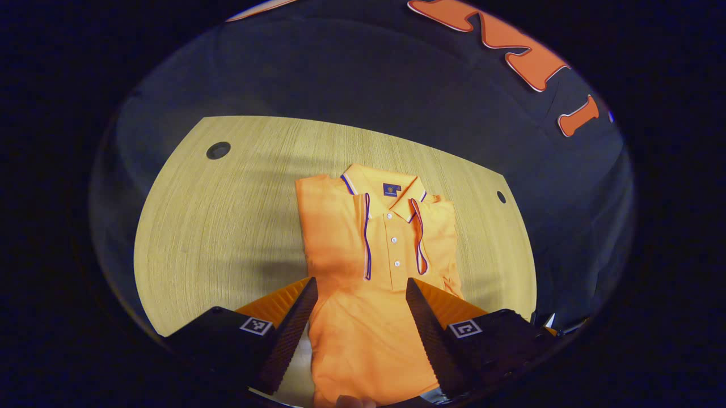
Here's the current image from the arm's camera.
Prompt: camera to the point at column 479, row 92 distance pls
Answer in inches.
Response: 10.1 inches.

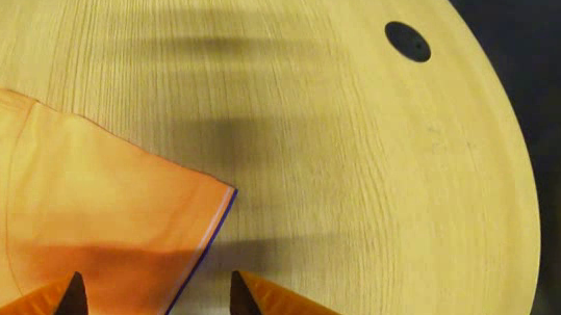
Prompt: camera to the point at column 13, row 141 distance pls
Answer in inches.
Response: 6.3 inches.

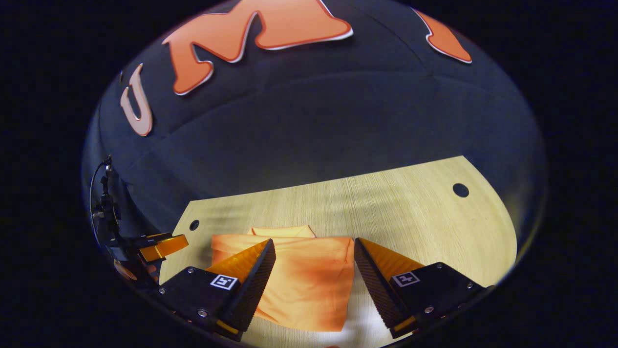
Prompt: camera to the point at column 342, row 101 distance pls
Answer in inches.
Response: 10.1 inches.

